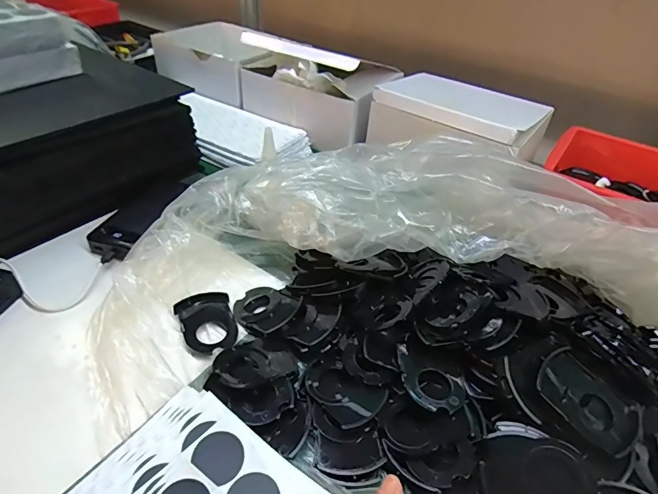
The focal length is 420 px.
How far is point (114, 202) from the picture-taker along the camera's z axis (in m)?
0.57

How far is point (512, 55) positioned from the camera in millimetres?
1476

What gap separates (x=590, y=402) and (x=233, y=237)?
1.343 ft

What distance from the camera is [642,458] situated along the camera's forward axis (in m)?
0.33

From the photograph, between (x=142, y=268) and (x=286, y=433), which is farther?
(x=142, y=268)

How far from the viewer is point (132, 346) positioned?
39.8 cm

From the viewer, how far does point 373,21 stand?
5.075 feet

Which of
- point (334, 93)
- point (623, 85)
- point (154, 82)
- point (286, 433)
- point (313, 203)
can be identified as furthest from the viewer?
point (623, 85)

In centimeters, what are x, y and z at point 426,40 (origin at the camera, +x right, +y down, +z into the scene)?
(34.6, -73.7, 148.5)

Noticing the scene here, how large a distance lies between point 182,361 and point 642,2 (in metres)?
1.62

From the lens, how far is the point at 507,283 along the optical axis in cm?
43.7

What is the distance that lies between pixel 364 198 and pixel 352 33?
137.9 cm

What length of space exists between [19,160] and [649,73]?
1.67 metres

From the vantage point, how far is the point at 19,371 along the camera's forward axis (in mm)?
392

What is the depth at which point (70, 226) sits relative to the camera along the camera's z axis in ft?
1.79

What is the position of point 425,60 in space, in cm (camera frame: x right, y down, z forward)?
(35.6, -68.9, 153.8)

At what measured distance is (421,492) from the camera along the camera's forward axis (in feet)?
1.03

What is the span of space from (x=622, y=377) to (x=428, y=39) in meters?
1.41

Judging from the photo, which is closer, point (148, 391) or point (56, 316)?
point (148, 391)

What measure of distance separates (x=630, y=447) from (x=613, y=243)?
0.18m

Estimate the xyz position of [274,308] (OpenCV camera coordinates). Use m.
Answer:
(-0.061, 0.068, 0.461)

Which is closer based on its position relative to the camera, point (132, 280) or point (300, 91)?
point (132, 280)

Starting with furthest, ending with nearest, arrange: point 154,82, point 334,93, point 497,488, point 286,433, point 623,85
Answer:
1. point 623,85
2. point 334,93
3. point 154,82
4. point 286,433
5. point 497,488
